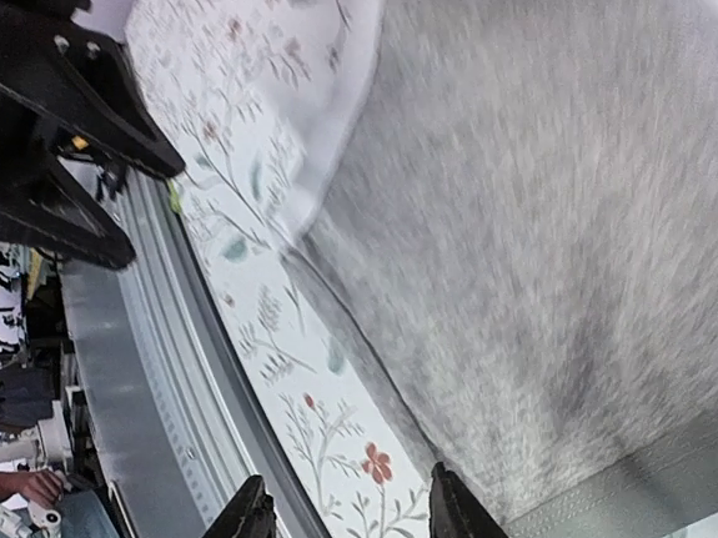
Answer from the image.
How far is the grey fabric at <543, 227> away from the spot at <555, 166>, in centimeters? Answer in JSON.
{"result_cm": 2.0}
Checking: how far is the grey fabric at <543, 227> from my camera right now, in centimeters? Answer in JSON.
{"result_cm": 12.8}
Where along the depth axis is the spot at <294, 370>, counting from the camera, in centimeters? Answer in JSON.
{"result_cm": 21.5}
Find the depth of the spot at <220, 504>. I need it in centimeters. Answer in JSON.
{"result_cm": 27.6}
